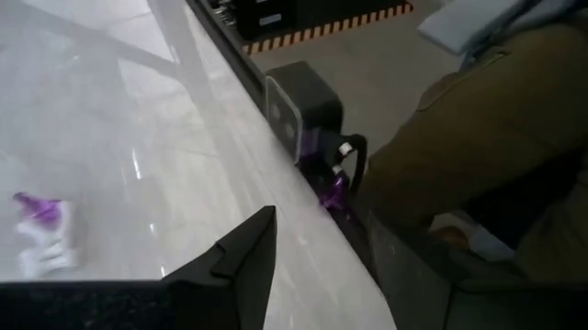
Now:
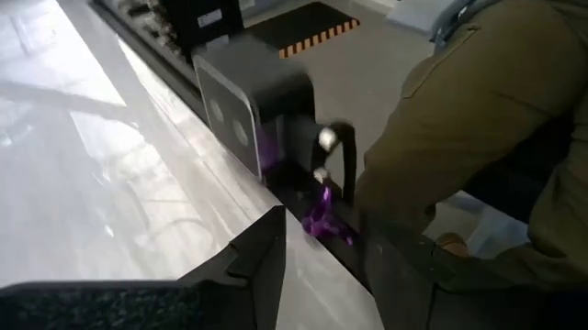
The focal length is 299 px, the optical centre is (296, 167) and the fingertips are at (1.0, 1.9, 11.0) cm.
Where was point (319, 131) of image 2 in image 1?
[340, 144]
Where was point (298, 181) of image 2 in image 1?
[321, 169]
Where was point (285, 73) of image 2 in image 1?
[324, 99]
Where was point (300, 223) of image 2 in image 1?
[318, 198]
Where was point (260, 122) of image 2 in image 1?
[304, 129]
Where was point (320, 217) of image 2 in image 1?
[332, 196]
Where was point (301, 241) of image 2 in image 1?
[313, 209]
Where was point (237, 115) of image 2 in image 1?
[290, 120]
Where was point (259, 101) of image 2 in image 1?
[305, 116]
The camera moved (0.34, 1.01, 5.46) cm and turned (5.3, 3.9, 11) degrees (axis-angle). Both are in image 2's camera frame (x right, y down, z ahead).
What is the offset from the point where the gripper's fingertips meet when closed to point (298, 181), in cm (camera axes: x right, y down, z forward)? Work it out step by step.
In image 1: (321, 169)
Lens distortion: small
Without the rotation = (321, 169) rotated by (-5.3, -3.9, -11) degrees = (303, 194)
Shift in y = 194 − 181 = 13 px
Pixels from centre = 194 − 167 = 27 px
Depth = (focal length × move down − pixels from centre × move ahead) ÷ shift = (299 × 1.01 − 27 × 5.46) ÷ 13 = (301.99 − 147.42) ÷ 13 = 154.57 ÷ 13 = 11.9 cm
Right of the camera = (x − centre x) × depth ÷ focal length = (298 − 296) × 11.9 ÷ 299 = 0.1 cm
Down from the camera = (y − centre y) × depth ÷ focal length = (181 − 167) × 11.9 ÷ 299 = 0.6 cm
Offset = (right, down, depth) − fingertips = (0.1, 0.6, 11.9) − (1.0, 1.9, 11.0) = (-0.9, -1.3, 0.9) cm
If I closed now, would that point be between the fingertips? maybe
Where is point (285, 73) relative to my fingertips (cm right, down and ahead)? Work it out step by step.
In image 1: (324, 99)
Lens distortion: small
Without the rotation = (324, 99) rotated by (-5.3, -3.9, -11) degrees = (293, 125)
Shift in y = 125 − 73 = 52 px
Pixels from centre = 125 − 167 = -42 px
Depth = (focal length × move down − pixels from centre × move ahead) ÷ shift = (299 × 1.01 − (-42) × 5.46) ÷ 52 = (301.99 − (-229.32)) ÷ 52 = 531.31 ÷ 52 = 10.2 cm
Right of the camera = (x − centre x) × depth ÷ focal length = (285 − 296) × 10.2 ÷ 299 = -0.4 cm
Down from the camera = (y − centre y) × depth ÷ focal length = (73 − 167) × 10.2 ÷ 299 = -3.2 cm
Offset = (right, down, depth) − fingertips = (-0.4, -3.2, 10.2) − (1.0, 1.9, 11.0) = (-1.4, -5.1, -0.8) cm
If I closed now, would that point be between the fingertips? no
